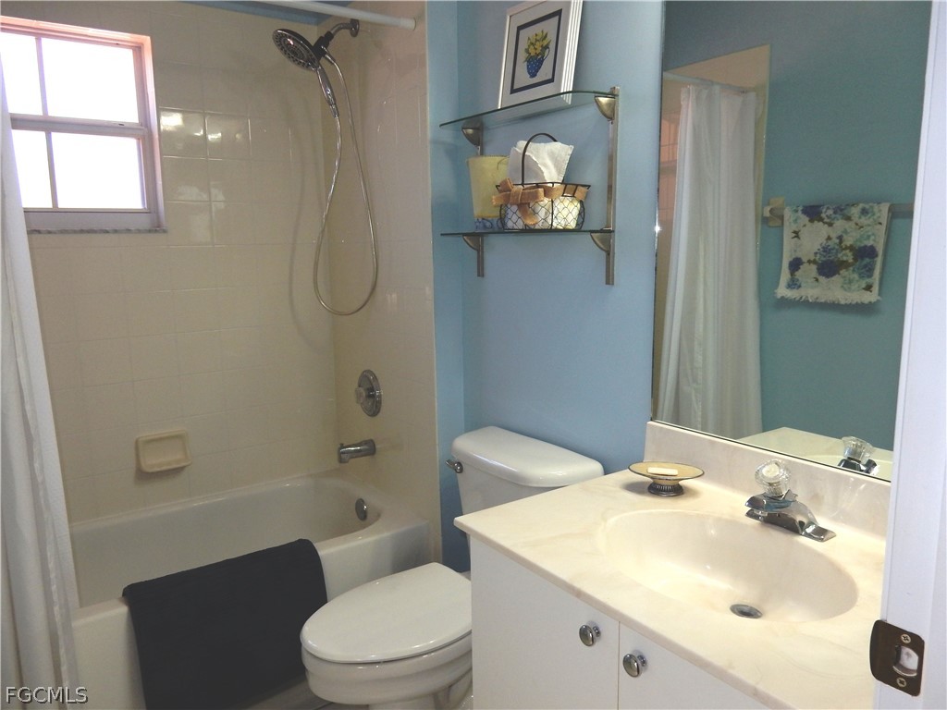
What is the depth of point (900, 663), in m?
0.618
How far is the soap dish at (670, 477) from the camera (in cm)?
146.7
